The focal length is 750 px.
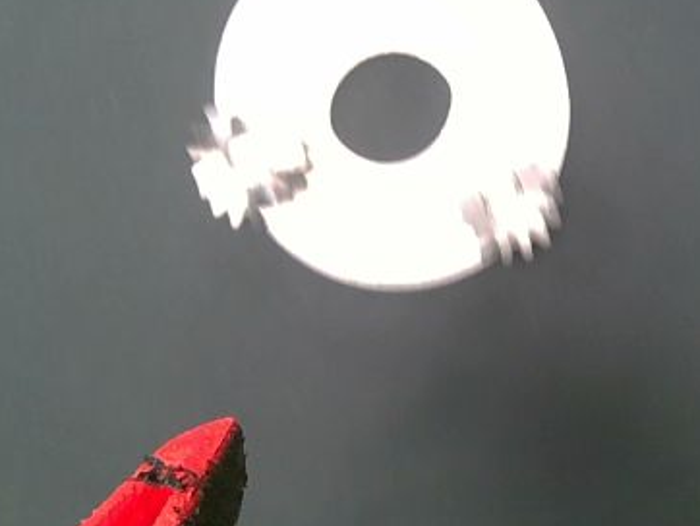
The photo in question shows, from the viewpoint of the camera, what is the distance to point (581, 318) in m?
0.303

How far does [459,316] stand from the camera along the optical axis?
31.0 centimetres

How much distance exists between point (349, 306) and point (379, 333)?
0.017 meters

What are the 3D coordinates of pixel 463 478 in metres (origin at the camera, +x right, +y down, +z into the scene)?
(0.050, 0.093, 0.321)

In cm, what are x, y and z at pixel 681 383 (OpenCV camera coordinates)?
(14.1, 5.2, 30.0)

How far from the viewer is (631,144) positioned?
29.1cm

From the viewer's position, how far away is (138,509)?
8.1cm

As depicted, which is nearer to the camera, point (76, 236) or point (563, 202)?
point (563, 202)

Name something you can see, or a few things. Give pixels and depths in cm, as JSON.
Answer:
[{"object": "round plate", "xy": [391, 113], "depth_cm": 30.5}]

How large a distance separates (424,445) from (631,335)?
0.329 ft

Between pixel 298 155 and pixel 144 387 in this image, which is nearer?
pixel 298 155

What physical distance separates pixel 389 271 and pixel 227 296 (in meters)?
0.071

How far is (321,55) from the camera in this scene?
30.0 centimetres

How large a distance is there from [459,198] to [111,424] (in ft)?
0.594

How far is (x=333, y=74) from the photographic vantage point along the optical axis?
0.985 feet

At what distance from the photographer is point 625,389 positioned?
30.4 cm

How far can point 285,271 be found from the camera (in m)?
0.319
